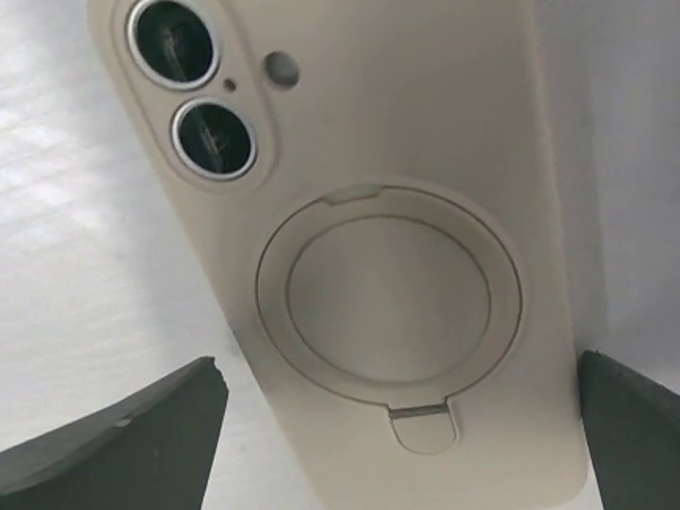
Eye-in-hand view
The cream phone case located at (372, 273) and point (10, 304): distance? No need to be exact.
around 4 inches

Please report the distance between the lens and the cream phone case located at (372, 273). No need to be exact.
around 5 inches

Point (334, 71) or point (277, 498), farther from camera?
point (277, 498)

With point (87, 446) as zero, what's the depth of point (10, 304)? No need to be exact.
around 3 inches

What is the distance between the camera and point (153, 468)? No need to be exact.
around 4 inches

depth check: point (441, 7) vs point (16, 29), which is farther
point (16, 29)

